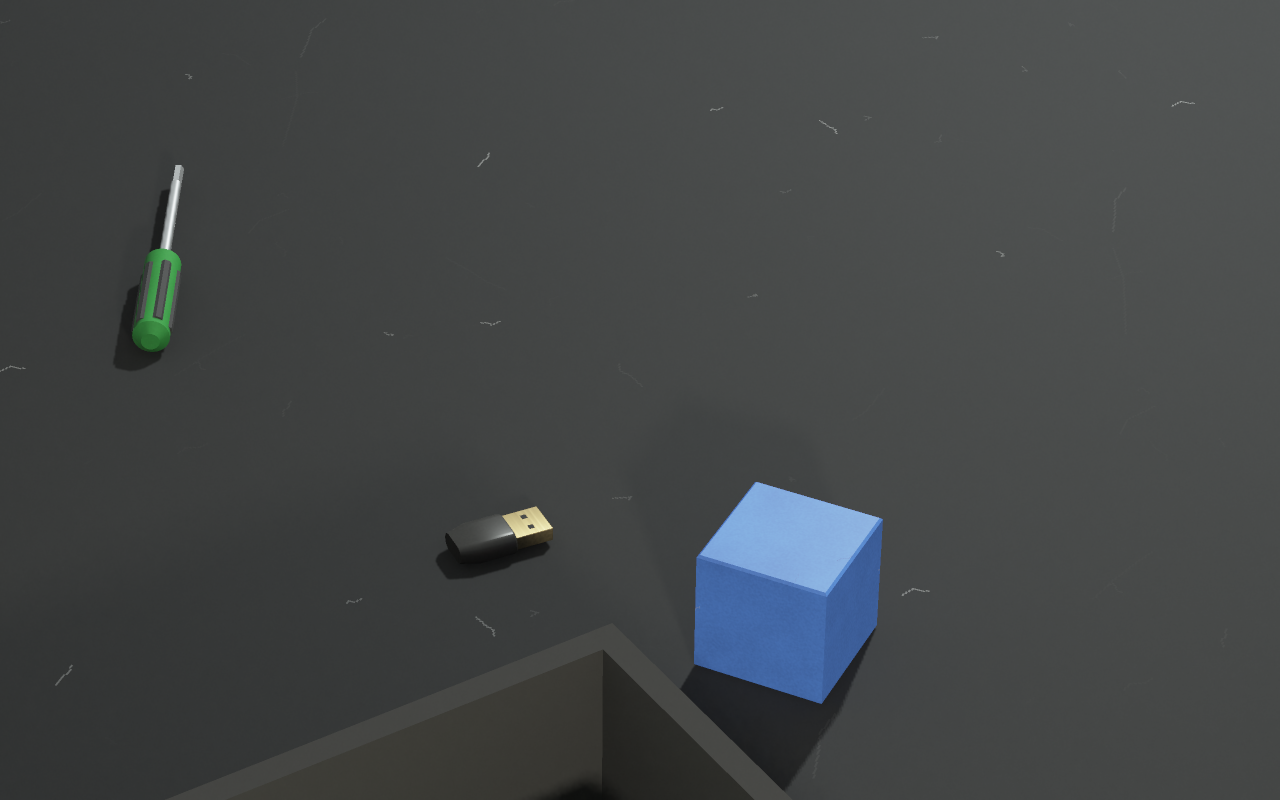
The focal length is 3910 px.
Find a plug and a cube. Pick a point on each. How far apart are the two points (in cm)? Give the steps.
Plug: pixel (498, 536), depth ≈ 114.5 cm
Cube: pixel (787, 592), depth ≈ 107.8 cm
Gap in the image plane ≈ 8.3 cm
Depth gap = 114.5 - 107.8 = 6.7 cm
Total distance = √(gap in the image plane² + depth gap²) = √(8.3² + 6.7²) = 10.7 cm
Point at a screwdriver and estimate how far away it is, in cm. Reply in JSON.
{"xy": [159, 282], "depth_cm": 124.4}
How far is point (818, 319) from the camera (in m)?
1.25
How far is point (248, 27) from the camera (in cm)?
140.1
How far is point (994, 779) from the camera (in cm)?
107.0
